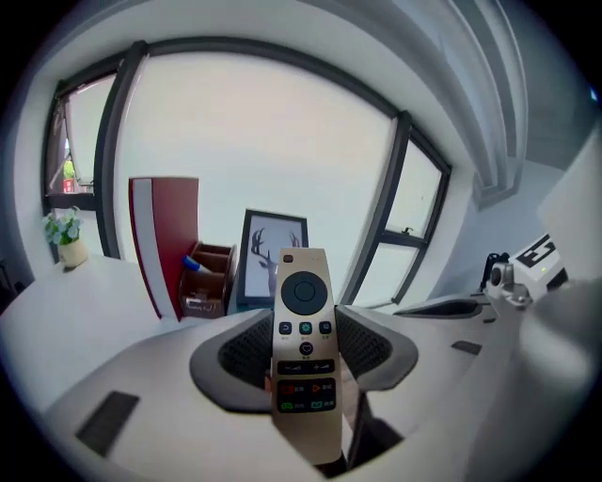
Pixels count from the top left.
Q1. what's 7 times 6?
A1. 7 times 6 is 42.

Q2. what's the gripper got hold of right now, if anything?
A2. it looks like it's holding a gold remote control upright between its dark jaws.

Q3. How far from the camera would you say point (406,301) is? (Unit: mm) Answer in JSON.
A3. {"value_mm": 1389}

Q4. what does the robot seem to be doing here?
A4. picking up or moving a remote

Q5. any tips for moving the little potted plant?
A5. grip the pot gently, not the flowers

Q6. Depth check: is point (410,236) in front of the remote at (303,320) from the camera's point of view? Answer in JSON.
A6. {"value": false}

